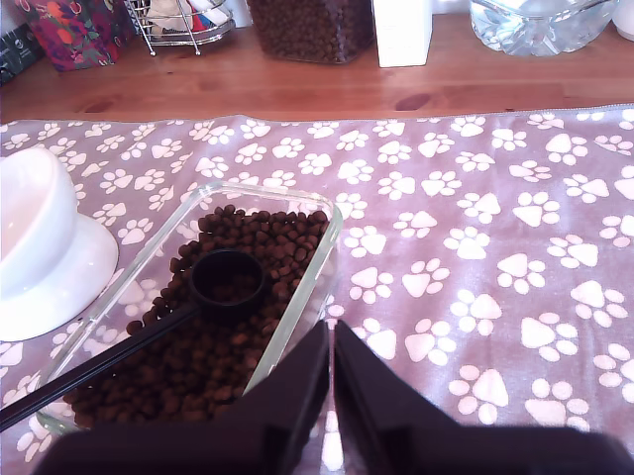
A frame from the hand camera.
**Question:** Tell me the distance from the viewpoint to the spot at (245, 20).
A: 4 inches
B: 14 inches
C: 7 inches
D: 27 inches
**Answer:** D

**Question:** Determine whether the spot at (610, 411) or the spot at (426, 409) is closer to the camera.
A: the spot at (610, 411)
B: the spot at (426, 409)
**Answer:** B

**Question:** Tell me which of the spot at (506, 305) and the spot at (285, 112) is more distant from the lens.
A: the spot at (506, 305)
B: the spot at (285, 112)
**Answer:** B

